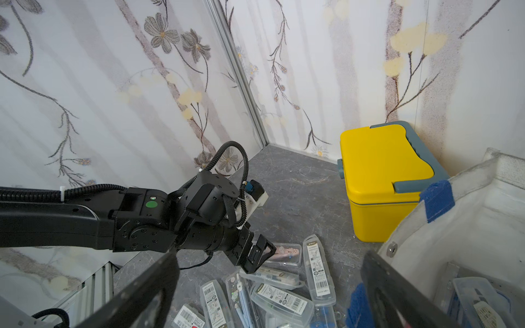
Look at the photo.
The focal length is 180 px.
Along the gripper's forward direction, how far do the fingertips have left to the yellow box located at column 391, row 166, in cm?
about 25.2 centimeters
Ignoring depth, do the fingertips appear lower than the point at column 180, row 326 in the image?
no
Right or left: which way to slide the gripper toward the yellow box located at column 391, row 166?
right
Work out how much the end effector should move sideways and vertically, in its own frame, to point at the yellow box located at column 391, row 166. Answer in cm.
right: 23.8 centimeters, down: 8.3 centimeters
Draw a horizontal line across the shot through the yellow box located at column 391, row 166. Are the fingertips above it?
no
